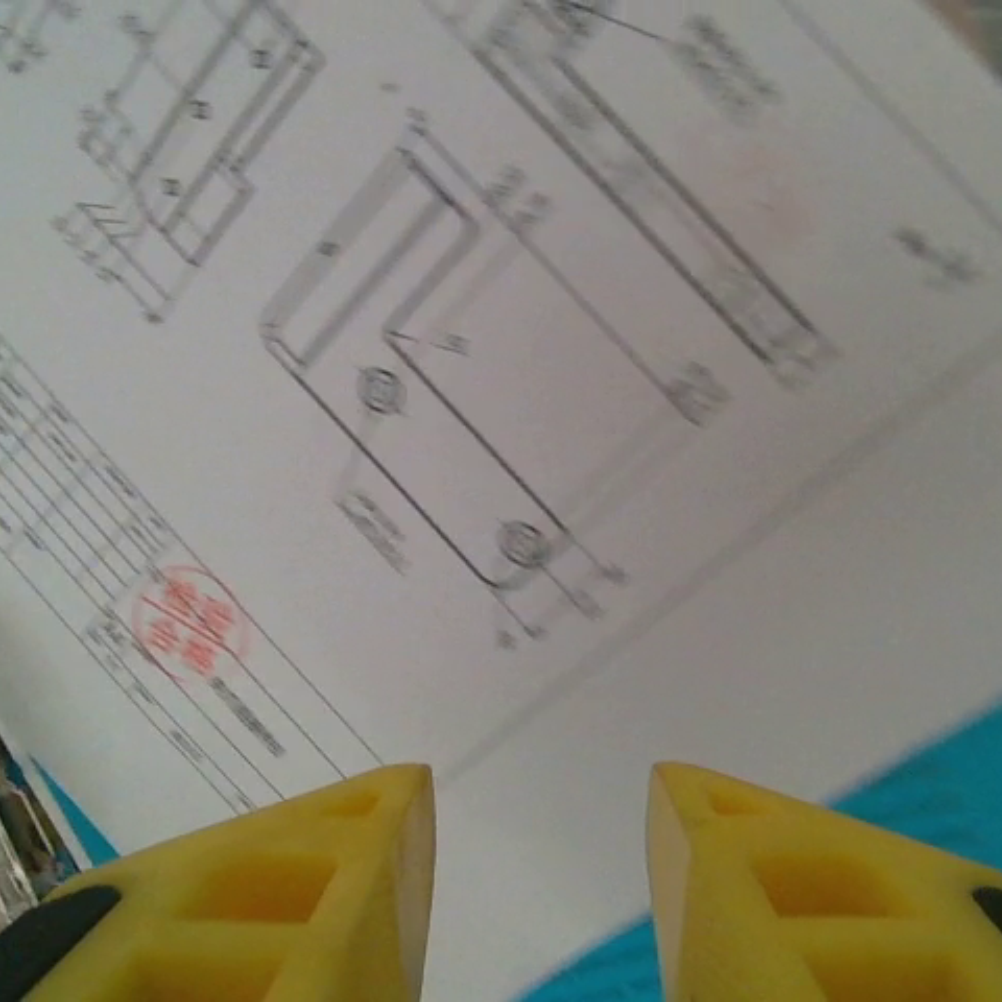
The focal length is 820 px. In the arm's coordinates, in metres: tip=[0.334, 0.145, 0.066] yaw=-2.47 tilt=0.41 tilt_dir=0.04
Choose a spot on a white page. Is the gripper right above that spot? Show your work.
White page: at (368, 376)
Going straight down, the gripper lands at: (638, 643)
Error right in the image ~ -0.048 m
Error up in the image ~ 0.044 m
Image right, in the arm's axes = (cos(yaw), sin(yaw)) = (cos(-2.47), sin(-2.47)) = (-0.783, -0.622)
Image up, in the arm's axes = (-sin(yaw), cos(yaw)) = (0.622, -0.783)
Move = error right * image right + error up * image up = -0.048 * (-0.783, -0.622) + 0.044 * (0.622, -0.783) = (0.065, -0.005) m
Goal = tip + move = (0.334, 0.145) + (0.065, -0.005) = (0.399, 0.140) m
Distance to move = sqrt(0.065**2 + (-0.005)**2) = 0.065 m
Lined up (within 0.02 m)? 0.065 >= 0.02, so no
